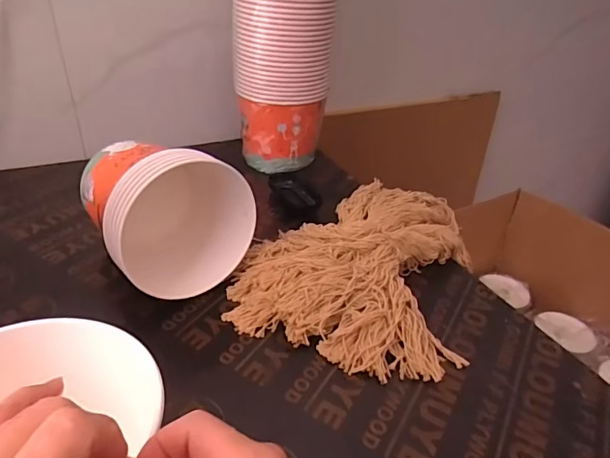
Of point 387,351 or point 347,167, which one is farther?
point 347,167

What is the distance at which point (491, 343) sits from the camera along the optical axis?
0.505m

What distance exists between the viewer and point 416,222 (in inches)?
24.61

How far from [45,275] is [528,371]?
569 millimetres

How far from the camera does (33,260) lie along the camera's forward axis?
581mm

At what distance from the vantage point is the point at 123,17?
30.21 inches

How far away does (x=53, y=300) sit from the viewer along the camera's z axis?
0.522 meters

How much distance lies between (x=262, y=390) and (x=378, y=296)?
163mm

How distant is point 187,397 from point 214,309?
0.410 feet

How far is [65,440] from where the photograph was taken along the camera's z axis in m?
0.170

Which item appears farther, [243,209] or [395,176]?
[395,176]

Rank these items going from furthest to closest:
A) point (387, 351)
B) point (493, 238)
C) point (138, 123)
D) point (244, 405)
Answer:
point (493, 238) > point (138, 123) > point (387, 351) > point (244, 405)

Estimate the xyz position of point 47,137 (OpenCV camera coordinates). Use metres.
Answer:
(-0.458, -0.162, 0.807)

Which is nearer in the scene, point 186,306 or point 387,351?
point 387,351

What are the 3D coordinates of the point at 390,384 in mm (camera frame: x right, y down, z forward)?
(86, 156, 455)

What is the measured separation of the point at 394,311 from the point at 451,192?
1.098 metres

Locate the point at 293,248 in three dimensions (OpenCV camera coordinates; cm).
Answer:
(-1.5, 2.6, 58.7)

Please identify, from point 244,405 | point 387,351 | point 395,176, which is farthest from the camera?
point 395,176

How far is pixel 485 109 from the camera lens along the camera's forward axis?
132.7 cm

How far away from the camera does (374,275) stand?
0.526 metres

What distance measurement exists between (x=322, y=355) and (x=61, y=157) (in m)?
0.641

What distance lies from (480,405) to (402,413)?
0.262ft

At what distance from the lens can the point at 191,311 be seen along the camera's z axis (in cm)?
52.8
